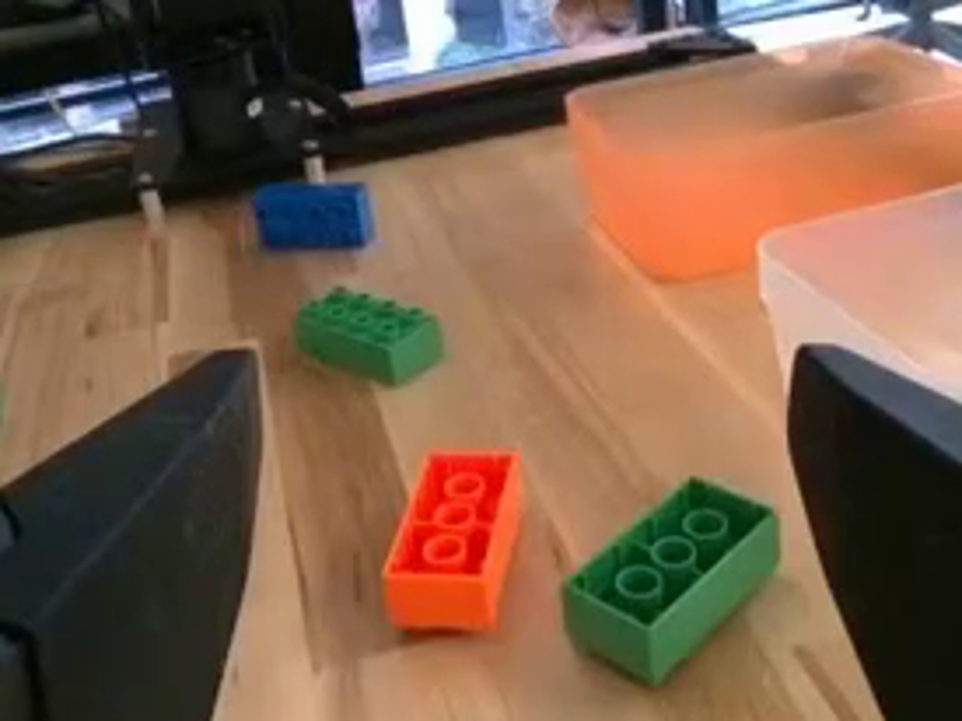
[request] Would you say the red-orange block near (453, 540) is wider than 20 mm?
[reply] yes
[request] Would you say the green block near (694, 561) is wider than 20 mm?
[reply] yes
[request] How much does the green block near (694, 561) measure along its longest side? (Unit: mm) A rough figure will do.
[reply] About 68 mm, I think.
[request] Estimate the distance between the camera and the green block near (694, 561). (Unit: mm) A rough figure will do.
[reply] 328 mm from the camera.
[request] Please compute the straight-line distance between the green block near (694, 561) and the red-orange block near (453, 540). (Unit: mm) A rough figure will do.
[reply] Just about 74 mm.
